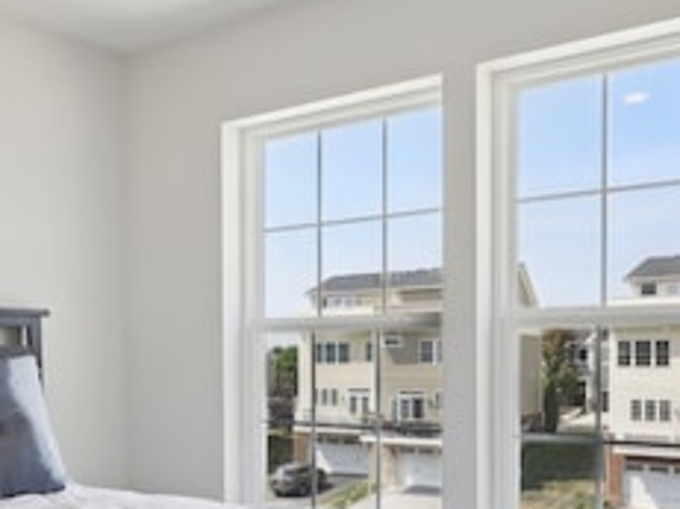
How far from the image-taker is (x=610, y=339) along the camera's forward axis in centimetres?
286

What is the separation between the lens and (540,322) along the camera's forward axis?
9.70ft

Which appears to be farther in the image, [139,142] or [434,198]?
[139,142]

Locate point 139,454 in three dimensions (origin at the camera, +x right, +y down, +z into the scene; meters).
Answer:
(-0.84, 0.83, 3.71)

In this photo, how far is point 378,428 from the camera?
3.26 metres

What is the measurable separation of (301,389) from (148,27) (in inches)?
59.5

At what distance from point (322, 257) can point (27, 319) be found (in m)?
1.12

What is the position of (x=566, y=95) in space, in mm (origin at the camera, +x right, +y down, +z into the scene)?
(676, -469, 3024)

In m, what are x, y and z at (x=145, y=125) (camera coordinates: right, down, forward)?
(-0.82, -0.53, 3.85)

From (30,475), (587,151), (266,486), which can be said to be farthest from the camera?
(266,486)

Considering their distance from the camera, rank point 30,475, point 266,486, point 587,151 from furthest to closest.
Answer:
point 266,486, point 587,151, point 30,475

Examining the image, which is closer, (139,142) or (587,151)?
(587,151)

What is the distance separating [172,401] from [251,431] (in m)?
0.35

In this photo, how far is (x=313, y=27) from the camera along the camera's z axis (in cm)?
340

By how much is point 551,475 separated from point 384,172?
1196 mm

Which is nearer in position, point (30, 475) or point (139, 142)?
point (30, 475)

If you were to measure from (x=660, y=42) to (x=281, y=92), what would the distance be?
1273 mm

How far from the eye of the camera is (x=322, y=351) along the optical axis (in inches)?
136

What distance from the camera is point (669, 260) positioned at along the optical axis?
278cm

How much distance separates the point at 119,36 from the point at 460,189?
1570mm

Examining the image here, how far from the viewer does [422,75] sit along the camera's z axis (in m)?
3.14

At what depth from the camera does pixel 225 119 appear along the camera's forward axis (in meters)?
3.61

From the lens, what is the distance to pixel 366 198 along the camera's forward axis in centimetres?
341
